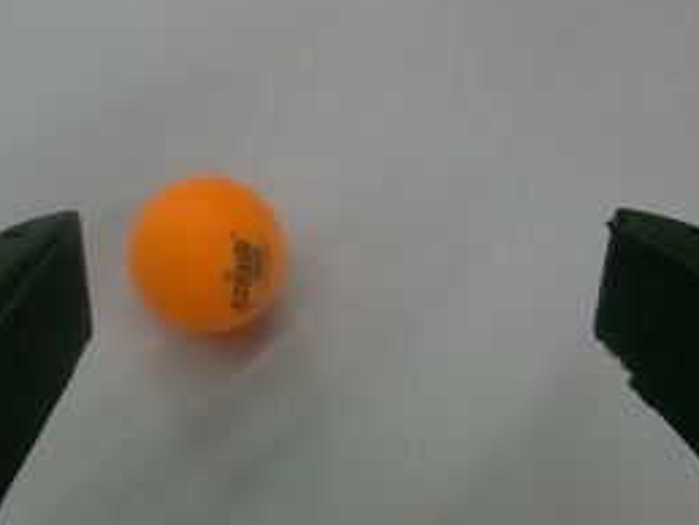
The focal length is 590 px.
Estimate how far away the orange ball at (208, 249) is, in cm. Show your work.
Actual size ≈ 3.8 cm
Endpoints: (208, 177), (208, 331)
Size in the image = 331 - 177 = 154 px
Depth = focal length · actual size / size in the image = 590 · 3.8 / 154 = 14.6 cm
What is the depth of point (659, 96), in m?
0.242
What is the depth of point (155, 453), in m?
0.144
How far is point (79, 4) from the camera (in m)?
0.229
